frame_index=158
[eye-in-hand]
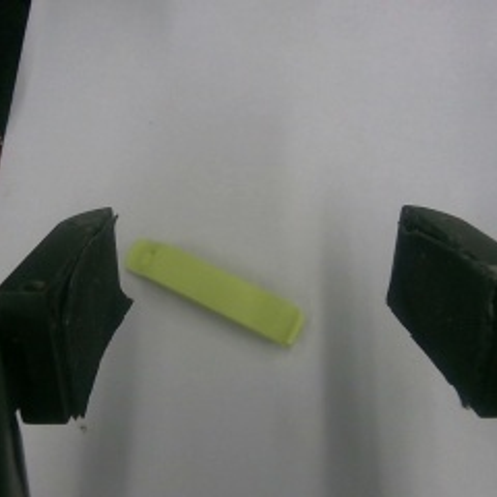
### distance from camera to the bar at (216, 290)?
14.6 centimetres.

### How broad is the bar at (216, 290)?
1.3 centimetres.

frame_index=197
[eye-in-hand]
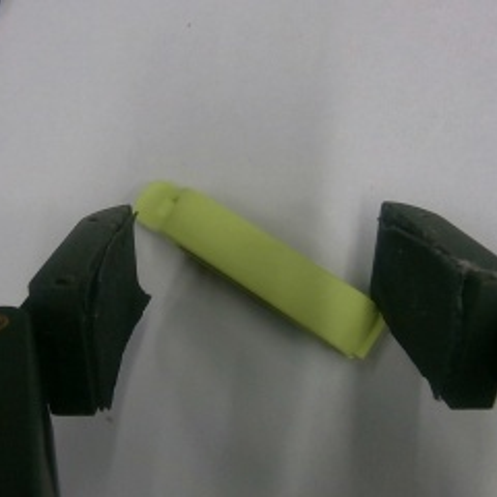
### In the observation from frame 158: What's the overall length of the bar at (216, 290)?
6.7 centimetres.

